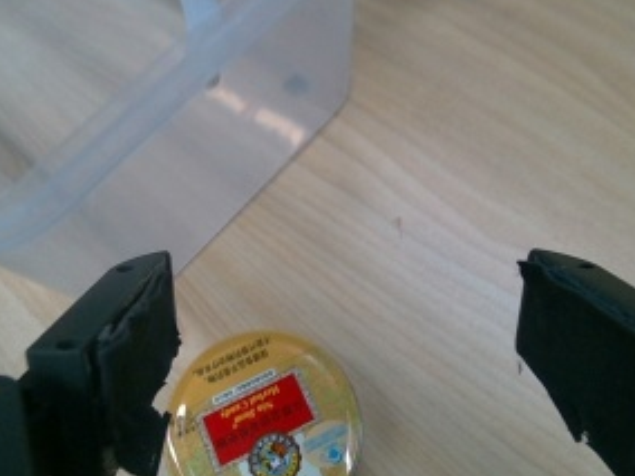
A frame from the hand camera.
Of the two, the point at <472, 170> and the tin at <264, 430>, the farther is the point at <472, 170>.
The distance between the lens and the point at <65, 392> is 6.3 cm.
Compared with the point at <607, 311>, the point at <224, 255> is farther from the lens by 14.4 cm.
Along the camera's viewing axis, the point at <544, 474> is 17.8 cm out.
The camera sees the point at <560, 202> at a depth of 22.2 cm.
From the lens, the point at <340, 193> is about 22.7 cm away.
